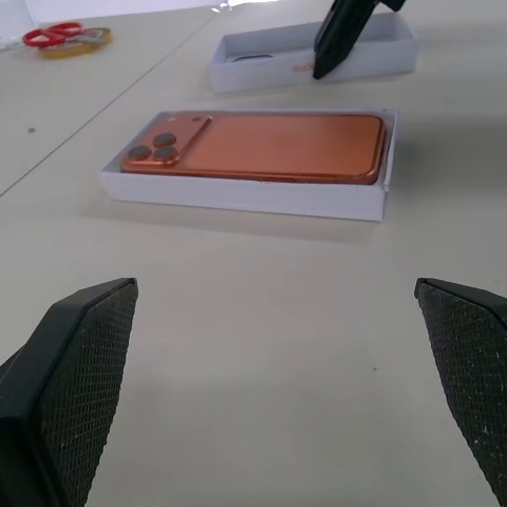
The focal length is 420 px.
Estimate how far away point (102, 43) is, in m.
0.583
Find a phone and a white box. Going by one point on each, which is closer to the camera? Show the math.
Phone: pixel (263, 147), depth ≈ 24.8 cm
White box: pixel (315, 200), depth ≈ 21.7 cm
Depths: 21.7 < 24.8
Answer: white box
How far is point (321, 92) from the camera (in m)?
0.340
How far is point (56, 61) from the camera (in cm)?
55.3
